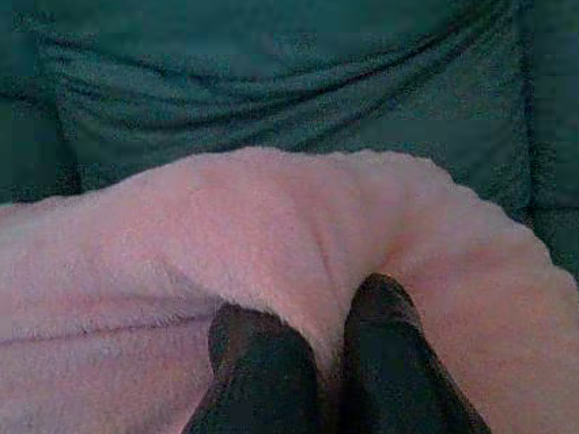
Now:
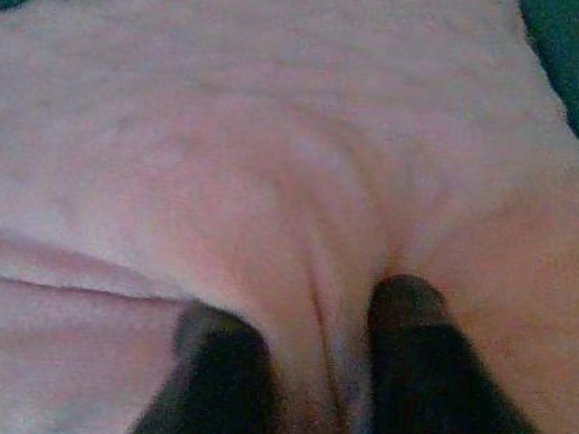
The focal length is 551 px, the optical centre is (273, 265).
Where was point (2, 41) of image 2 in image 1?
hidden
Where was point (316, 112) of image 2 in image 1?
out of view
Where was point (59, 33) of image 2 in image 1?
hidden
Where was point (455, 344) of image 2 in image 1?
on the gripper
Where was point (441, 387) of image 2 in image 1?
on the gripper
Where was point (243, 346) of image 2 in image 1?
on the gripper
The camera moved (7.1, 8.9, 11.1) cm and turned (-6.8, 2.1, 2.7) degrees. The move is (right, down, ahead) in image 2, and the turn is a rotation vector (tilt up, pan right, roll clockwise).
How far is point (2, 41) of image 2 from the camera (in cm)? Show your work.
Match in image 1: hidden, so can't triangulate
Estimated depth ≈ 22.6 cm
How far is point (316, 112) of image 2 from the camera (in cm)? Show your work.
Match in image 1: out of view, so can't triangulate
Estimated depth ≈ 12.7 cm
